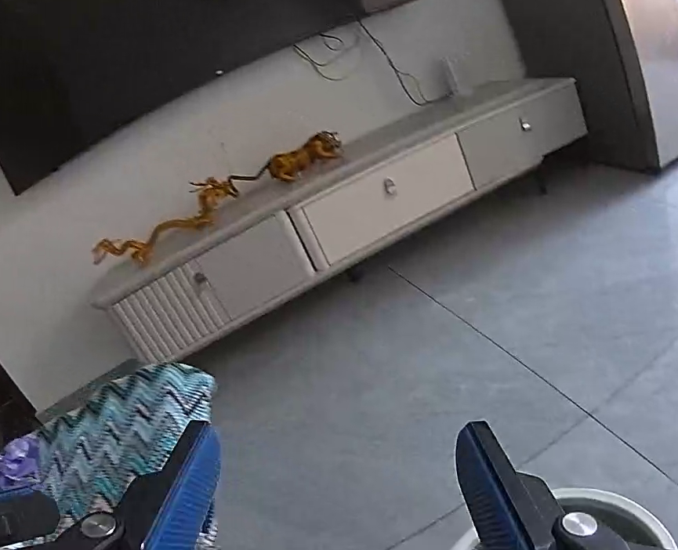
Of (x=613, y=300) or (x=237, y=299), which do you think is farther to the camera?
(x=237, y=299)

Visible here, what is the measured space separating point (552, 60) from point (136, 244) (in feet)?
5.50

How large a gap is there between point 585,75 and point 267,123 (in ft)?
3.88

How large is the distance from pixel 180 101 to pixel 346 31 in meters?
0.63

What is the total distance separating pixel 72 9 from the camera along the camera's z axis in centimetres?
121.0

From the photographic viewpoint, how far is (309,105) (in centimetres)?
161.1

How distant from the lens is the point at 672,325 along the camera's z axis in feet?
2.88

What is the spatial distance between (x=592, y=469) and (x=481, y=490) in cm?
76.8

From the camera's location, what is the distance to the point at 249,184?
5.118 ft

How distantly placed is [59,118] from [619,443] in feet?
5.60

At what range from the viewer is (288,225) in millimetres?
1421

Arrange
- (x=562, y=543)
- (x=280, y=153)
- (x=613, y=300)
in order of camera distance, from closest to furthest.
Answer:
(x=562, y=543) < (x=613, y=300) < (x=280, y=153)

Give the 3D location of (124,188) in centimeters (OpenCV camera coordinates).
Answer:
(-70.6, -29.4, 146.9)

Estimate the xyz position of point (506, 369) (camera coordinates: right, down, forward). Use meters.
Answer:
(0.370, 0.204, 1.004)

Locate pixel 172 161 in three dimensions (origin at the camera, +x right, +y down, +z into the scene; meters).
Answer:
(-0.547, -0.381, 1.496)

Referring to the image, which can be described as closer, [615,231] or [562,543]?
[562,543]

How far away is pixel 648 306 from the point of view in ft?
3.16

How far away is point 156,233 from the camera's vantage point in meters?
1.47

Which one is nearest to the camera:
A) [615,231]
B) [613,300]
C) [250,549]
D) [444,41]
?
[250,549]

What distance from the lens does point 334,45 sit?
1581 millimetres

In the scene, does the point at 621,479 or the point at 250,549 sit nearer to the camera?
the point at 621,479

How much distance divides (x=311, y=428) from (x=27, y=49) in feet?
4.76

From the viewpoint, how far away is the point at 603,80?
4.784ft
